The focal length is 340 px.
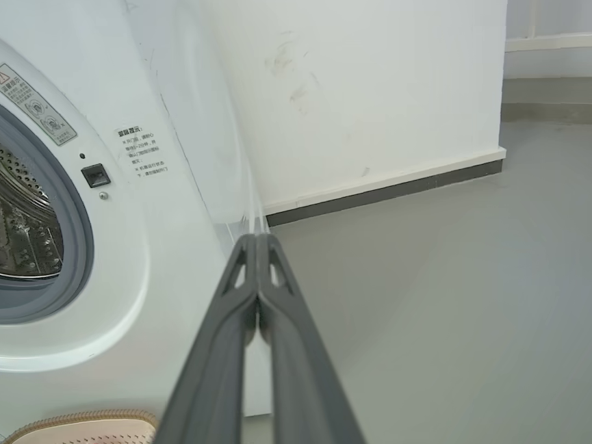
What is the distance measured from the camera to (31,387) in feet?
1.532

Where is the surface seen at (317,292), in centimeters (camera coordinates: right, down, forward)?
(4.8, 16.5, 80.7)

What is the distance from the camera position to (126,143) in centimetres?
28.9

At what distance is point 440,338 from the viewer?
0.647m

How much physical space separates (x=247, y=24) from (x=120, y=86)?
2.088 ft

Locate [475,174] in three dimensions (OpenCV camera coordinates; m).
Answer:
(0.520, -0.141, 1.057)

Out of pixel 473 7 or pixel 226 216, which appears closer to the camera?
pixel 226 216

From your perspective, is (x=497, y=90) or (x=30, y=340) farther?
(x=497, y=90)

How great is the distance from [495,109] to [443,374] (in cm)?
71.8

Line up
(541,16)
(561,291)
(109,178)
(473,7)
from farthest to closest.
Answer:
(541,16) > (473,7) > (561,291) > (109,178)

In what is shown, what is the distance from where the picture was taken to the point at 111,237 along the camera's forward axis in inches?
14.35

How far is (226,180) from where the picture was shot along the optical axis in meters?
0.482

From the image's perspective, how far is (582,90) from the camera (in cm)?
127.4

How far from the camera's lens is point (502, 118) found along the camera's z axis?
1341 mm

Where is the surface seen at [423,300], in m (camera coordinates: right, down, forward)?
(0.258, 0.161, 0.729)

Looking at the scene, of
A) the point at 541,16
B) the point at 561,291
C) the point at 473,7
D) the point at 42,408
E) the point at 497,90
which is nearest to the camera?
the point at 42,408

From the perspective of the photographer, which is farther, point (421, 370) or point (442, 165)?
point (442, 165)

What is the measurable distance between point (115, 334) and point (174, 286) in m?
0.137

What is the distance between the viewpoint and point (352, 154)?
0.990 metres

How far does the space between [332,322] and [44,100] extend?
62.9cm

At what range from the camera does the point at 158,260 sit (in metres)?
0.362

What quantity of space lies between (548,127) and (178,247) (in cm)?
134.6

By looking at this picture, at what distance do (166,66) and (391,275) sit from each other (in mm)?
660
